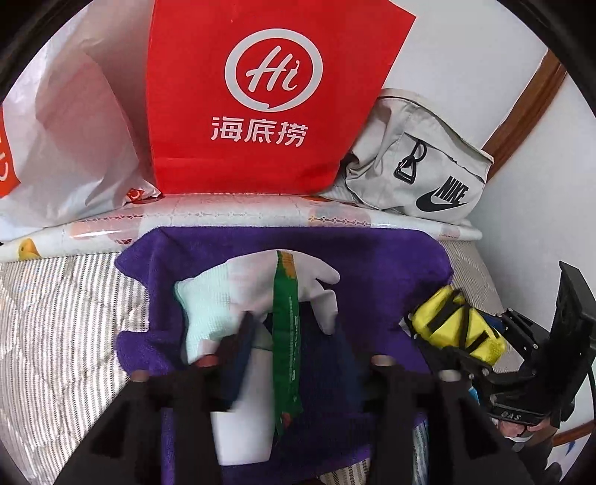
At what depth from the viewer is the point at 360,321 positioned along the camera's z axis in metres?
0.22

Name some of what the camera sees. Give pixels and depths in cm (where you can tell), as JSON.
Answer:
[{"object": "white plastic bag", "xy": [67, 131]}, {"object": "green sachet", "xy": [286, 336], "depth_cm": 12.6}, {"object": "grey Nike bag", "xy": [421, 164], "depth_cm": 26.2}, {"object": "white glove", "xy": [238, 295], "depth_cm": 14.2}, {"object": "purple towel", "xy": [373, 269], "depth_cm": 26.0}, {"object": "rolled patterned sheet", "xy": [261, 216], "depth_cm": 21.2}]

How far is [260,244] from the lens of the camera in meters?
0.21

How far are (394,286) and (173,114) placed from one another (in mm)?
301

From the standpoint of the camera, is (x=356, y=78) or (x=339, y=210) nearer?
(x=356, y=78)

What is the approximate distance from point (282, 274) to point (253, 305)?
0.098 feet

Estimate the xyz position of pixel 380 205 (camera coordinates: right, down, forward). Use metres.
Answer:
(0.122, -0.076, 0.302)

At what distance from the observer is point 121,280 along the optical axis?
170mm

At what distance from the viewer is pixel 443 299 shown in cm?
20.6

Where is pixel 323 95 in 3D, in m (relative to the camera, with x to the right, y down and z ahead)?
(0.027, -0.155, 0.176)

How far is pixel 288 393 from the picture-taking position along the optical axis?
0.12 metres

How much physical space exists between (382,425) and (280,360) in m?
0.08

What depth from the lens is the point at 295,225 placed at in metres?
0.22

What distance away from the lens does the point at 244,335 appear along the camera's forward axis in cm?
10.5

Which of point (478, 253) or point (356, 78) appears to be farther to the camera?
point (478, 253)

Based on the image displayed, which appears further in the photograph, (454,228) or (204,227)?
(454,228)

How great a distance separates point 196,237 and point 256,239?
5.3cm

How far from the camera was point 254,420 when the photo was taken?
106 millimetres
